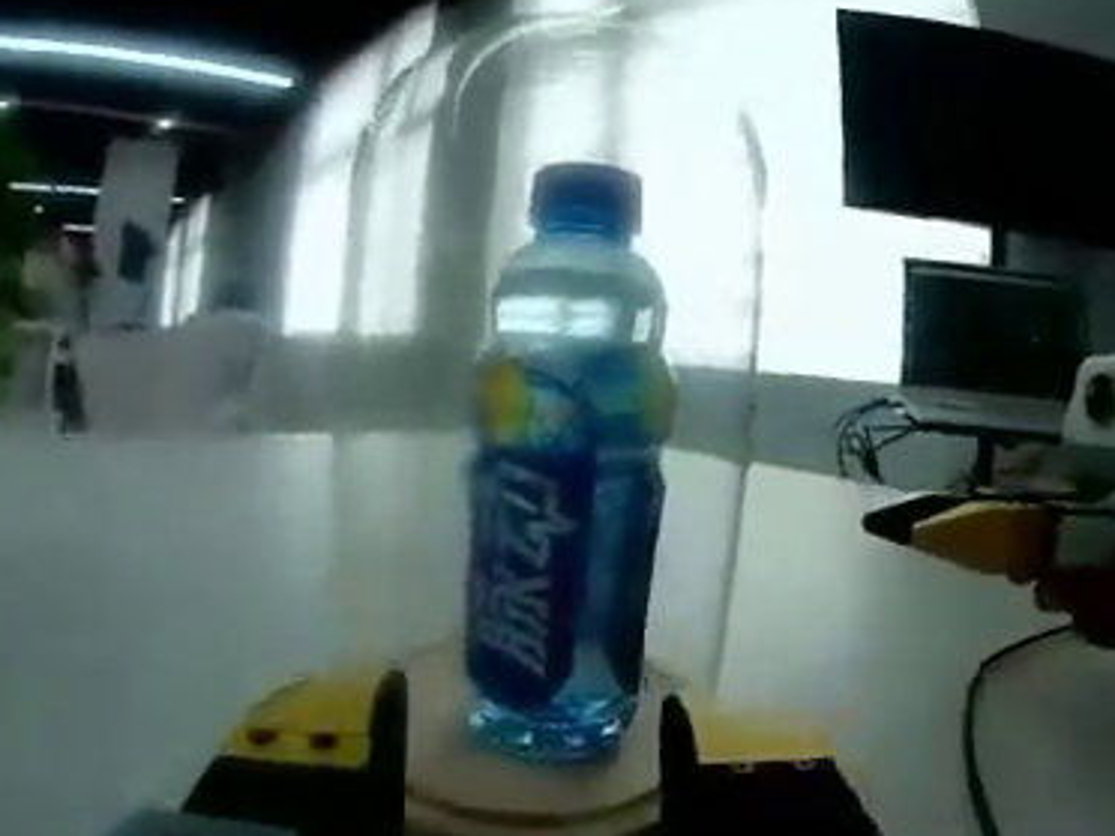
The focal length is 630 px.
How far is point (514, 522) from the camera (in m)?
0.202
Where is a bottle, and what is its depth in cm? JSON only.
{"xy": [570, 376], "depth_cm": 19.5}
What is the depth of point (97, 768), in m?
0.160
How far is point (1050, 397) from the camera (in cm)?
88.2
